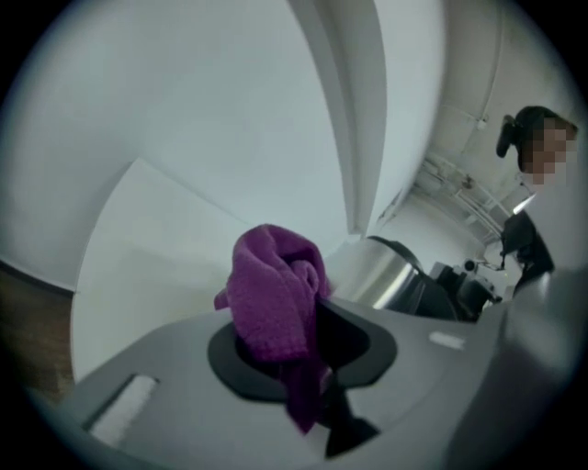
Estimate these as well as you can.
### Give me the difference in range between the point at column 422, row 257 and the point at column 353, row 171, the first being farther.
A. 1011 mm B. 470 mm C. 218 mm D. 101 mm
A.

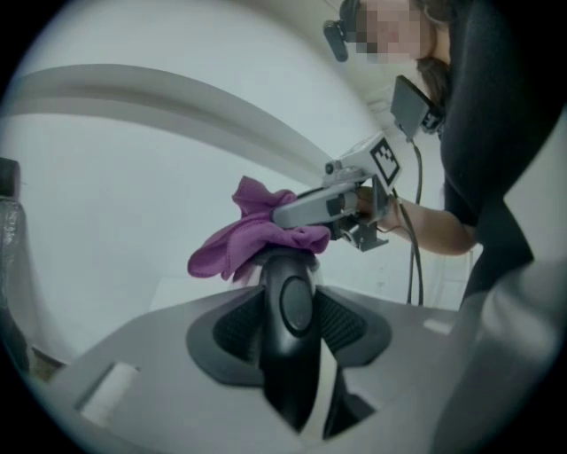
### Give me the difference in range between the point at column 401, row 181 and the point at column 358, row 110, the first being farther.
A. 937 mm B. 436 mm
B.

